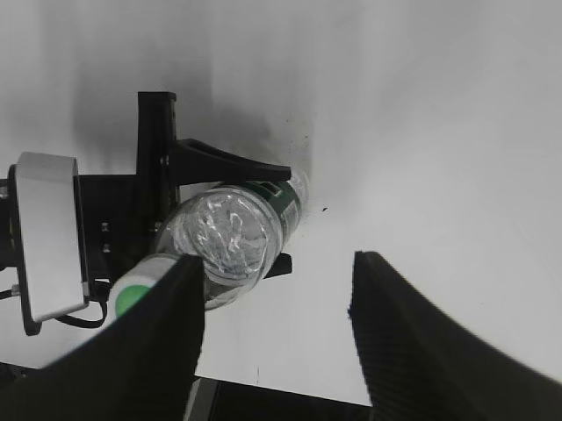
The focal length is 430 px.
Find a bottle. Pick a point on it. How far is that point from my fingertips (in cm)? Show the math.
Where the fingertips would meet: pixel (279, 284), depth ≈ 12.1 cm
Bottle: pixel (237, 225), depth ≈ 22.7 cm
Forward = object depth - fingertip depth = 22.7 - 12.1 = 10.6 cm
Right of the fingertips ≈ -2.3 cm
Down from the fingertips ≈ -0.9 cm
Total distance = √(forward² + right² + down²) = √(10.6² + (-2.3)² + (-0.9)²) = 10.9 cm
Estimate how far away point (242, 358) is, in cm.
37.0
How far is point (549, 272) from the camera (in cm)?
28.5
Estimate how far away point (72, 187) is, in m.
0.183
